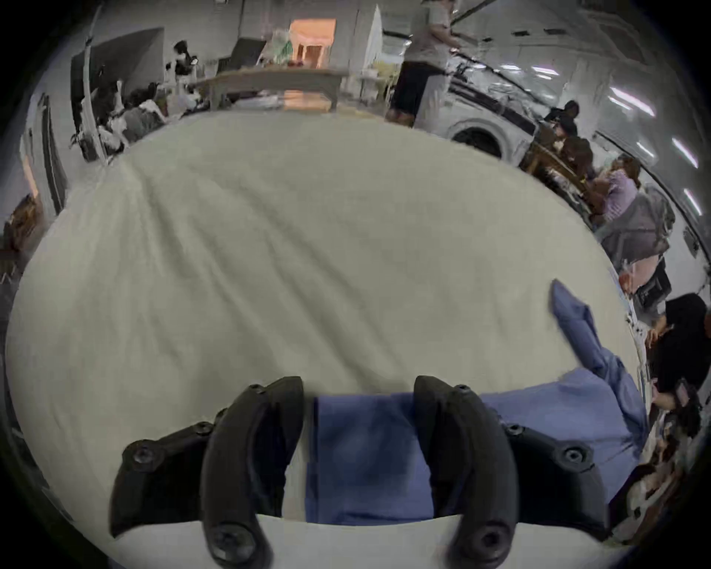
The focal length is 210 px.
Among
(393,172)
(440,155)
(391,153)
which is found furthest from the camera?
(440,155)

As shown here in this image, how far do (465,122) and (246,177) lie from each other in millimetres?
1140

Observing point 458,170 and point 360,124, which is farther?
point 360,124

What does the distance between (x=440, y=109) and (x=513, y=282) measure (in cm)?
106.1

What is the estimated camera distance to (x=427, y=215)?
23.2 centimetres

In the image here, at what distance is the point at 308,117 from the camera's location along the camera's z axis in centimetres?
46.1

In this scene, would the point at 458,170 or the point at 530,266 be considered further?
the point at 458,170

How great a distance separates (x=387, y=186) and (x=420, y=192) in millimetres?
49

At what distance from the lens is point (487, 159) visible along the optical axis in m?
0.57

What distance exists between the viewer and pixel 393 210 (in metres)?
0.22

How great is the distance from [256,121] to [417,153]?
1.367 feet

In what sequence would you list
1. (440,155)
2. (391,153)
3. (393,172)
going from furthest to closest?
(440,155) > (391,153) > (393,172)

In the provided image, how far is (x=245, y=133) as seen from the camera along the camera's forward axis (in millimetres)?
329

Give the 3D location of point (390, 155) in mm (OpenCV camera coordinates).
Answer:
(63, -239, 338)

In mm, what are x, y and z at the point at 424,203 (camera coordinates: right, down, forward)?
(88, -104, 247)

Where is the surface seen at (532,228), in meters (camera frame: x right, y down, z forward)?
(0.340, -0.109, 0.303)

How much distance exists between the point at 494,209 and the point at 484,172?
0.764ft

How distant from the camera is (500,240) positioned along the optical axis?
0.791 feet

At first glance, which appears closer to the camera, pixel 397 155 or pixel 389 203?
pixel 389 203

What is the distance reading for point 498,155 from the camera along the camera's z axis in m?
0.89

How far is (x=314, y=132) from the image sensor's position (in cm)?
36.5

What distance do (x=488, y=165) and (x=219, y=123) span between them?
2.663 feet

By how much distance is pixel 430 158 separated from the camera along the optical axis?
0.38m
